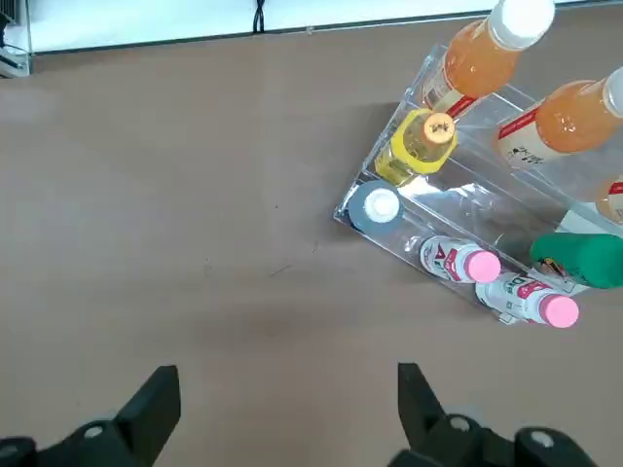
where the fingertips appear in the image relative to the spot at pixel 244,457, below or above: above
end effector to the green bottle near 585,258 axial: 283 mm
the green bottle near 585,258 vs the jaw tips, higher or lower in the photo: higher
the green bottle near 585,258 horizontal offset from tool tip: right: 326 mm
